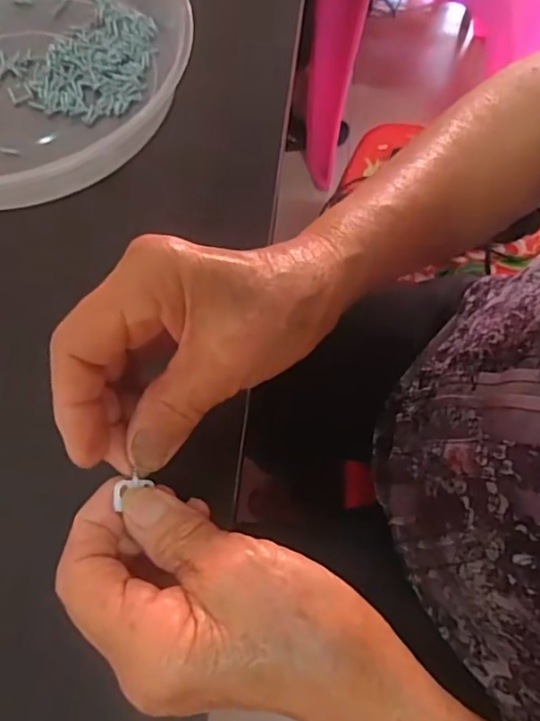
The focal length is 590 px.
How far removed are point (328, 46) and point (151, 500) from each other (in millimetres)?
1142

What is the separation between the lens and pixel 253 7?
2.670 feet

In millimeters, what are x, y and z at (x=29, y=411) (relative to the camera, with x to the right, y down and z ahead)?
(-128, 28, 312)

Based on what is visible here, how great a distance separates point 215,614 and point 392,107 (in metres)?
1.677

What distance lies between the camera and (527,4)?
1160 mm

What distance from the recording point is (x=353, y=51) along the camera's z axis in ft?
3.806

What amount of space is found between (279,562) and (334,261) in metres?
0.116

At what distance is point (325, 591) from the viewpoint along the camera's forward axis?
0.609ft

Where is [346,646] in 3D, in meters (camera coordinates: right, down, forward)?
(0.024, 0.089, 0.179)

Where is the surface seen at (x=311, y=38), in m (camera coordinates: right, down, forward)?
(0.077, -0.593, 1.127)

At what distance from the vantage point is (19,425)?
1.007 ft

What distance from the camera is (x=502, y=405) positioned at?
319 mm

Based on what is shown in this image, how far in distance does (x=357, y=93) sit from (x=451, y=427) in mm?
1451

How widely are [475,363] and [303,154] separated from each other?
109.4 centimetres

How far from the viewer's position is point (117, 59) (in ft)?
1.321

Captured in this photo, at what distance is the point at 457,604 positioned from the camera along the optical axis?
34.6 cm

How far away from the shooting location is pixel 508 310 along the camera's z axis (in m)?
0.380
